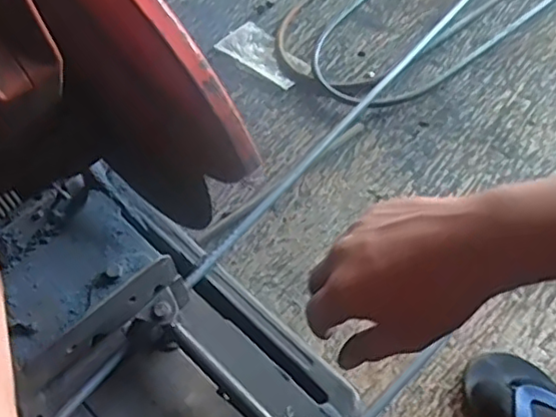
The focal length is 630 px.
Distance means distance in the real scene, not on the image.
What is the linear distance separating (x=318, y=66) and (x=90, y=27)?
583 millimetres

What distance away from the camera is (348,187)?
0.841 meters

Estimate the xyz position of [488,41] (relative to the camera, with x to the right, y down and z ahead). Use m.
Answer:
(0.327, -0.259, 0.971)

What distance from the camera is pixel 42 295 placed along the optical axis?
27.05 inches

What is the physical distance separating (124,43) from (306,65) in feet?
2.042

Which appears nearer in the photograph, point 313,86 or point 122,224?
point 122,224

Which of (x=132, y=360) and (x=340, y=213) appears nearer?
(x=132, y=360)

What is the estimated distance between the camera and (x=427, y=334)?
1.147 ft

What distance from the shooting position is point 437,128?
0.886 meters

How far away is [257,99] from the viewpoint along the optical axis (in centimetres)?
92.8

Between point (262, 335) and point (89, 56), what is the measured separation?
36.4cm

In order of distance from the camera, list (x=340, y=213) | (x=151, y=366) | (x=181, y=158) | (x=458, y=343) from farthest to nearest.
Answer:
(x=340, y=213), (x=458, y=343), (x=151, y=366), (x=181, y=158)

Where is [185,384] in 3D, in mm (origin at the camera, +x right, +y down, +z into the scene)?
(-93, 177, 630)

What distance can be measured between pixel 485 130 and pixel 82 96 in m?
0.624

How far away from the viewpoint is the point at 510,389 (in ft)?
2.171

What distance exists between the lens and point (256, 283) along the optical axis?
769 millimetres

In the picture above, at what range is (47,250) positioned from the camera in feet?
2.350

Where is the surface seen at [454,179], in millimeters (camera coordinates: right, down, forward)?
(239, -39, 846)

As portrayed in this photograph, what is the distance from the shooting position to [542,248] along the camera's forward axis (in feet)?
1.005

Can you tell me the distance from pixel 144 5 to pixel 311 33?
69.0 cm

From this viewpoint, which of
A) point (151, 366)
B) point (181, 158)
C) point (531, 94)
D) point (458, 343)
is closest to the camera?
point (181, 158)

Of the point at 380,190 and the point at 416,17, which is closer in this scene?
the point at 380,190

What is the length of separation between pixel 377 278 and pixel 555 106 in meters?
0.687
